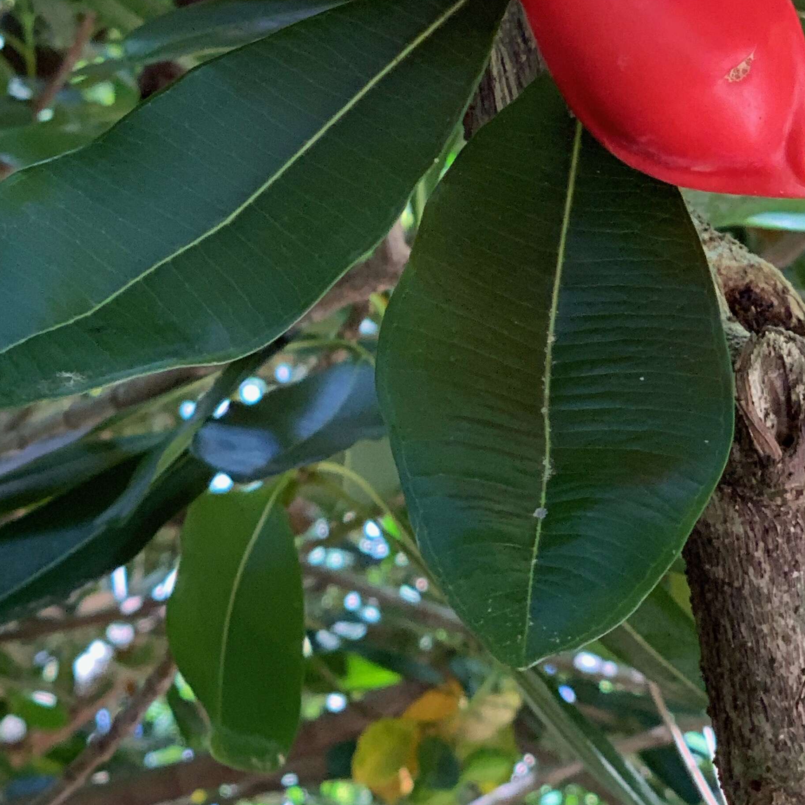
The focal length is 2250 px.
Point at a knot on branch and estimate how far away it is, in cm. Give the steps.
Position in the image: (786, 416)
Edges: (784, 329), (788, 502)
Apparent size = √((788 - 784)² + (502 - 329)²) = 173 px
Real size ≈ 3.2 cm
Depth = focal length · real size / apparent size = 2250 · 3.2 / 173 = 41.6 cm
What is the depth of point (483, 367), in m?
0.397
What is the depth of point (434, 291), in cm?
40.6
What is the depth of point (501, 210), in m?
0.420
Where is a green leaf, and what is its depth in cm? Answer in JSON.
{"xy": [231, 220], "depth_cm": 40.9}
